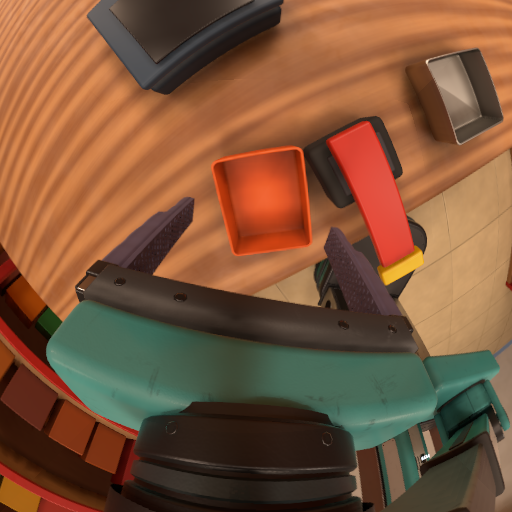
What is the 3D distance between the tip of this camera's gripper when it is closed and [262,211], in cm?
10.3

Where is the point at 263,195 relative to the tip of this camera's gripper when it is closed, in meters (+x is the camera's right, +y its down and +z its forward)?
(0.005, -0.050, 0.087)

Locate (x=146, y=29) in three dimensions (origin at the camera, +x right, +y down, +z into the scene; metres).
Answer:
(-0.113, -0.235, 0.127)

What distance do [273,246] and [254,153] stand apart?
11.7 centimetres

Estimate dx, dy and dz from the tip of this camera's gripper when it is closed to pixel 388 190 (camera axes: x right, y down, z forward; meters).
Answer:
(0.138, -0.040, 0.002)

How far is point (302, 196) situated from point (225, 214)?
0.099 meters

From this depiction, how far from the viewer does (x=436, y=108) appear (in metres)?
0.180

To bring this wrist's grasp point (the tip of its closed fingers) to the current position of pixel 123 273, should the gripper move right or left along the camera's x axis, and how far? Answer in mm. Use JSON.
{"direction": "left", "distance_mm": 55}

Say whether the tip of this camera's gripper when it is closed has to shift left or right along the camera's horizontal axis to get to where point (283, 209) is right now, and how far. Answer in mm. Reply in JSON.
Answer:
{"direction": "right", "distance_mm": 32}

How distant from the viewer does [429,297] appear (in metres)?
1.384

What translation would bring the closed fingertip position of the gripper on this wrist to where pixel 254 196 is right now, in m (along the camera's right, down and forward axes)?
(-0.007, -0.049, 0.088)

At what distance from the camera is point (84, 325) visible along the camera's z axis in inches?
1.97

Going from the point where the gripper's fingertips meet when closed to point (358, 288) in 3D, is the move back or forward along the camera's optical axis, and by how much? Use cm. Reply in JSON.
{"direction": "back", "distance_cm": 7.4}

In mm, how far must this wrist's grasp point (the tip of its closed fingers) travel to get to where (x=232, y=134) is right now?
138

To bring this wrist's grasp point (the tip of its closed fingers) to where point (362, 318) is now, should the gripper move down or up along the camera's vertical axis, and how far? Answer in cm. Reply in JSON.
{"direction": "down", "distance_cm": 5.5}

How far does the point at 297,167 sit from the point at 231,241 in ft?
0.413

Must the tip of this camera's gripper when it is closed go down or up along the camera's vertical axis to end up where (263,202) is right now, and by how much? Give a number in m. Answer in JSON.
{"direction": "up", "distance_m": 0.042}

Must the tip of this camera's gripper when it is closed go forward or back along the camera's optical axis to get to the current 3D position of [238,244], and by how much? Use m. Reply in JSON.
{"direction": "forward", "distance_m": 0.096}

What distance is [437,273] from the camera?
1272 mm

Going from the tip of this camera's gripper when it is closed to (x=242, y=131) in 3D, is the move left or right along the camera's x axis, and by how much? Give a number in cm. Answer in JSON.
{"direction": "left", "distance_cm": 2.2}
